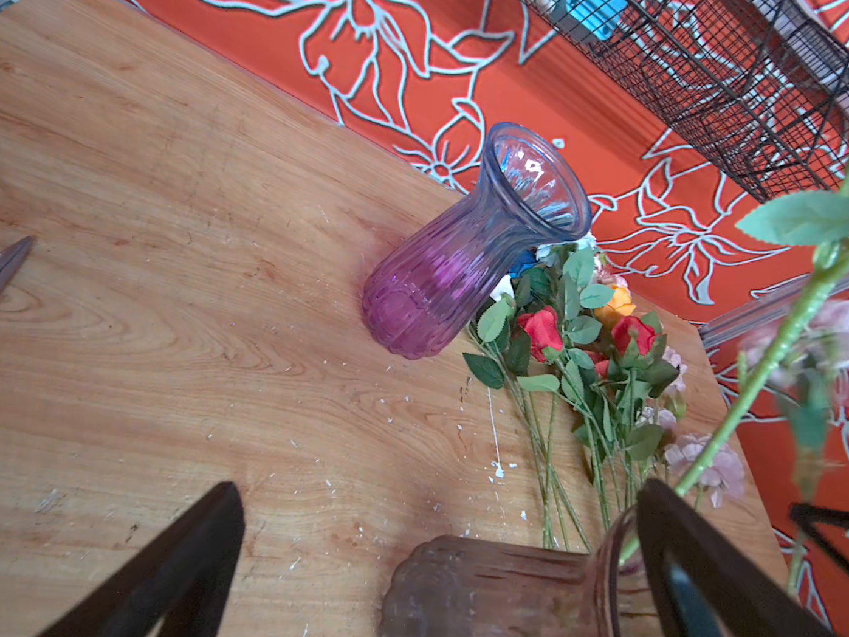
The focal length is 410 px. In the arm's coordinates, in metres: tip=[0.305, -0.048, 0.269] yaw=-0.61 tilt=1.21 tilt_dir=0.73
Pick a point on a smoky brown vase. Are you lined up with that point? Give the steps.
Smoky brown vase: pixel (473, 591)
Where the gripper would land if lowered straight down: (221, 584)
Offset right in the picture ≈ 0.122 m
Offset up in the picture ≈ -0.006 m
Picture right, in the arm's axes = (cos(yaw), sin(yaw)) = (cos(-0.61), sin(-0.61)) = (0.820, -0.573)
Picture up, in the arm's axes = (-sin(yaw), cos(yaw)) = (0.573, 0.820)
Move = offset right * picture right + offset up * picture up = 0.122 * (0.820, -0.573) + (-0.006) * (0.573, 0.820) = (0.097, -0.075) m
Target = tip + move = (0.305, -0.048) + (0.097, -0.075) = (0.402, -0.123) m
Length of the move = sqrt(0.097^2 + (-0.075)^2) = 0.123 m
Lined up (within 0.02 m)? 0.123 >= 0.02, so no
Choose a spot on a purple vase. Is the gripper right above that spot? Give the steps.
Purple vase: pixel (433, 282)
Where the gripper would land if lowered straight down: (221, 584)
Offset right in the picture ≈ 0.093 m
Offset up in the picture ≈ 0.192 m
Picture right, in the arm's axes = (cos(yaw), sin(yaw)) = (cos(-0.61), sin(-0.61)) = (0.820, -0.573)
Picture up, in the arm's axes = (-sin(yaw), cos(yaw)) = (0.573, 0.820)
Move = offset right * picture right + offset up * picture up = 0.093 * (0.820, -0.573) + 0.192 * (0.573, 0.820) = (0.186, 0.104) m
Target = tip + move = (0.305, -0.048) + (0.186, 0.104) = (0.491, 0.056) m
Length of the move = sqrt(0.186^2 + 0.104^2) = 0.213 m
Lined up (within 0.02 m)? 0.213 >= 0.02, so no
